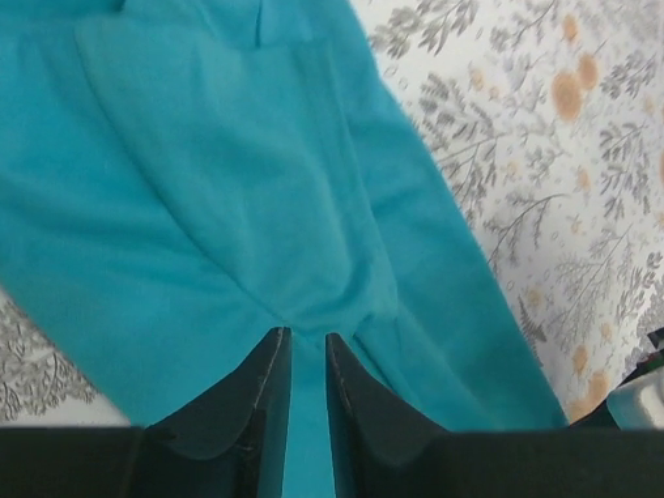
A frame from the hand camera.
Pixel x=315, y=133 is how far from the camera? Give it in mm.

It's 262 mm away.

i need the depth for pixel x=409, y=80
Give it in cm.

I'd estimate 31.9 cm.

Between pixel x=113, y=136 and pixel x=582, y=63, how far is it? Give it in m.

Looks like 0.386 m.

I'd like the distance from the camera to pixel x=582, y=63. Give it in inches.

Around 17.0 in.

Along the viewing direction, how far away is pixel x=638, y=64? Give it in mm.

It's 488 mm away.

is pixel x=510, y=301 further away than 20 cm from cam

yep

